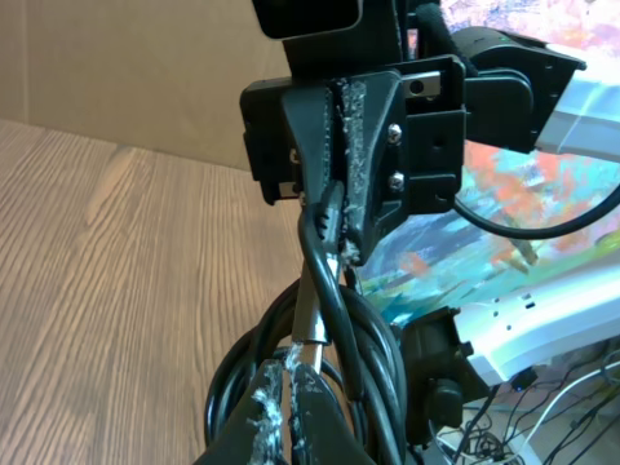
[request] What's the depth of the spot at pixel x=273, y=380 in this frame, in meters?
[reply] 0.081 meters
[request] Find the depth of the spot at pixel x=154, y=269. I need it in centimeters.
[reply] 56.1 centimeters
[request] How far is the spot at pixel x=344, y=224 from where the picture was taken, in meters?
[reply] 0.131 meters
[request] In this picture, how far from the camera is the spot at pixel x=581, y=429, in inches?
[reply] 61.1 inches
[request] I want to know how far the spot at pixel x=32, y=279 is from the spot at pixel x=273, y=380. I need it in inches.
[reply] 20.2 inches
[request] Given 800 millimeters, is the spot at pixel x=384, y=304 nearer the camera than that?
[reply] no
